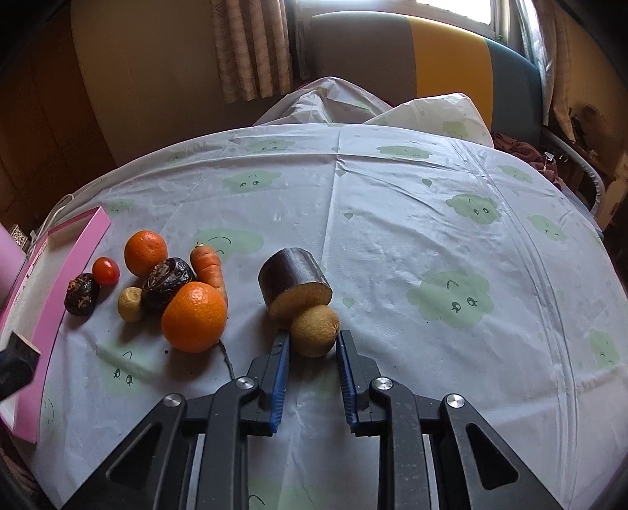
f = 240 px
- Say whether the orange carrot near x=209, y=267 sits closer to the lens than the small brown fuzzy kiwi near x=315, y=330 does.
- no
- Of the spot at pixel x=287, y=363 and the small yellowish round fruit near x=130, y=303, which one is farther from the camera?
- the small yellowish round fruit near x=130, y=303
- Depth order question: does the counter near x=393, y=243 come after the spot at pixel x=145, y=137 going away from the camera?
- no
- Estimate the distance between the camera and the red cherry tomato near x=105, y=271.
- 0.156 m
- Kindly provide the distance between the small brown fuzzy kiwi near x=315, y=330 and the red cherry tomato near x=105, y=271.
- 0.194 m
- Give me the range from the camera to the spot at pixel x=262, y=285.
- 0.128 m
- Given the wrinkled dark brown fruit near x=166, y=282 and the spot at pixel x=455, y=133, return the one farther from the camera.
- the spot at pixel x=455, y=133
